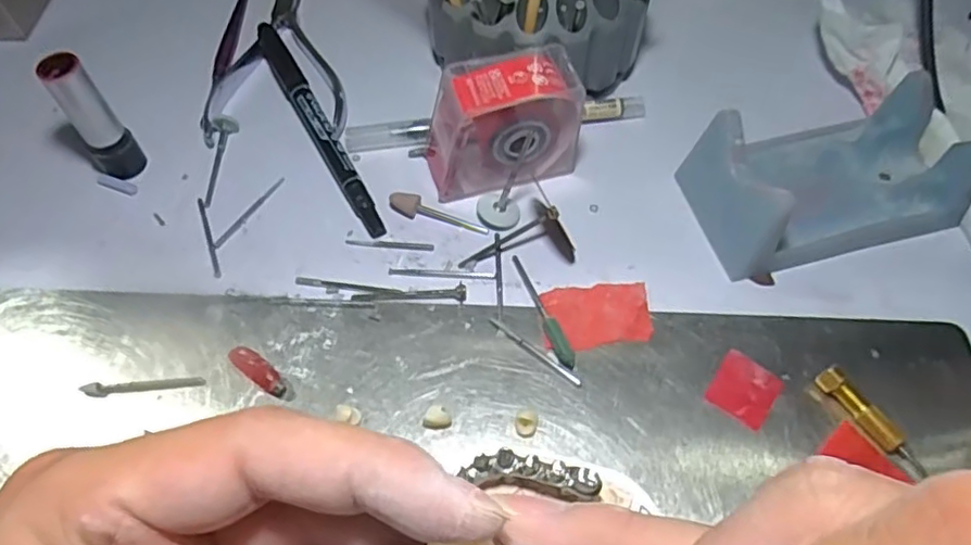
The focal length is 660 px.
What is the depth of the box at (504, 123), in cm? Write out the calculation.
Opposite edges: (431, 121), (582, 121)
Real span ≈ 6.5 cm
Apparent span = 582 − 431 = 151 px
Depth = focal length × real span ÷ apparent span = 660 × 6.5 ÷ 151 = 28.4 cm
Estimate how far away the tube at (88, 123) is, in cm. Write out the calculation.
Opposite edges: (50, 55), (132, 178)
Real span ≈ 6.3 cm
Apparent span = √((132 − 50)² + (178 − 55)²) = 148 px
Depth = focal length × real span ÷ apparent span = 660 × 6.3 ÷ 148 = 28.1 cm
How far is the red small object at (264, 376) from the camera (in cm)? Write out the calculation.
Opposite edges: (232, 349), (292, 399)
Real span ≈ 3.0 cm
Apparent span = √((292 − 232)² + (399 − 349)²) = 78 px
Depth = focal length × real span ÷ apparent span = 660 × 3.0 ÷ 78 = 25.4 cm
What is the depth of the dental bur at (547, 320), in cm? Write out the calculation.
Opposite edges: (511, 256), (573, 369)
Real span ≈ 5.2 cm
Apparent span = √((573 − 511)² + (369 − 256)²) = 129 px
Depth = focal length × real span ÷ apparent span = 660 × 5.2 ÷ 129 = 26.6 cm
